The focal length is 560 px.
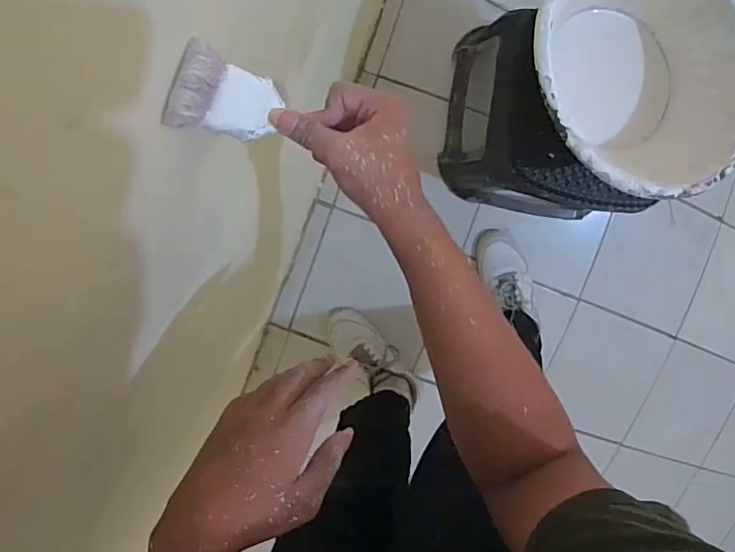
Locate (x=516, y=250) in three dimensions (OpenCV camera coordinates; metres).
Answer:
(0.323, -0.051, 1.170)

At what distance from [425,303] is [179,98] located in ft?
0.75

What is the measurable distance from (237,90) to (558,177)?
51.4cm

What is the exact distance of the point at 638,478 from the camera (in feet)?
4.19

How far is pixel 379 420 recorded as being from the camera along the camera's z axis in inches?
40.95

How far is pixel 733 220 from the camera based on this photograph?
1.14 metres

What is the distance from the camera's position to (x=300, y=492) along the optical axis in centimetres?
33.3

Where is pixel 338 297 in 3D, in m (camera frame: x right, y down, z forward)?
(-0.064, 0.048, 1.234)

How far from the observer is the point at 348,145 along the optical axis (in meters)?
0.39

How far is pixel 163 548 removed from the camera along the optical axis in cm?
30.1

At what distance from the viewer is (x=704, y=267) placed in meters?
1.17

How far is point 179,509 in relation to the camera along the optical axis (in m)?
0.31

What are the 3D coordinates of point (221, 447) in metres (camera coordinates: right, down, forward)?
(-0.094, 0.115, 0.347)

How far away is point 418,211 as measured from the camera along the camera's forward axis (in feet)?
1.34
